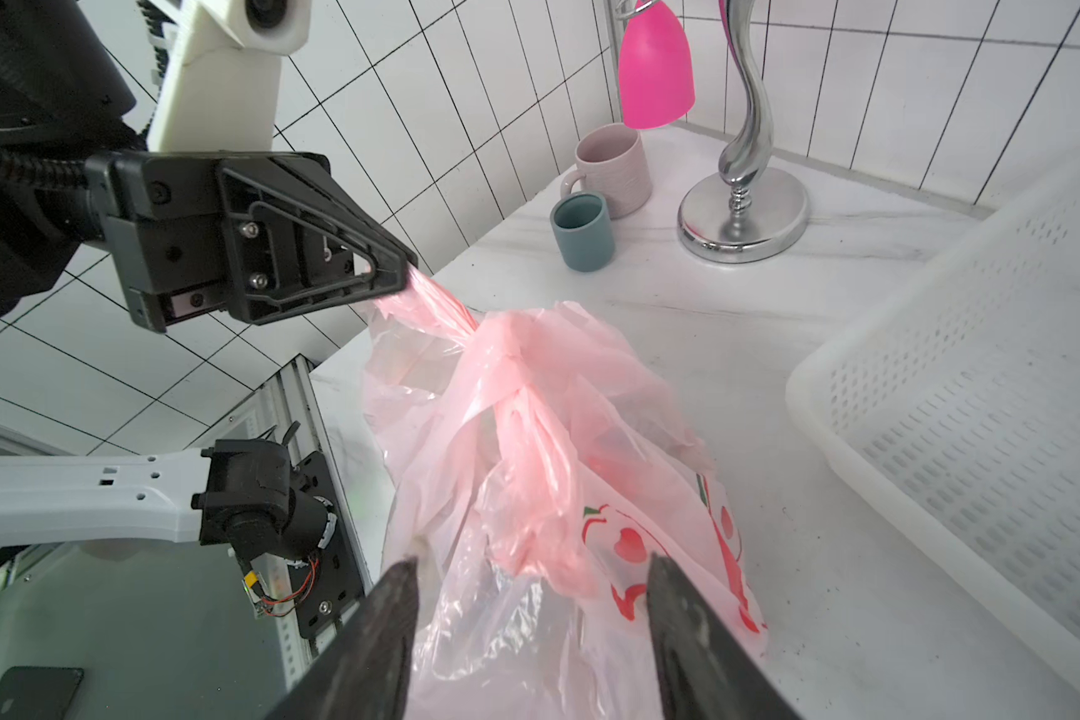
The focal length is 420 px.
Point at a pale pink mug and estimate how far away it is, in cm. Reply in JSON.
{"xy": [610, 154], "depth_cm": 60.9}
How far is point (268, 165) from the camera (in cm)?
17.8
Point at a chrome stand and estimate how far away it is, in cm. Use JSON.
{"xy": [743, 212], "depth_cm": 51.2}
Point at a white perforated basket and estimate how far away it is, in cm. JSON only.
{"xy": [968, 405], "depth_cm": 33.5}
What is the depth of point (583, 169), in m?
0.58
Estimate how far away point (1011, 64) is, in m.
0.37
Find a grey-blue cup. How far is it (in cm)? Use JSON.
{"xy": [580, 223], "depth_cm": 57.3}
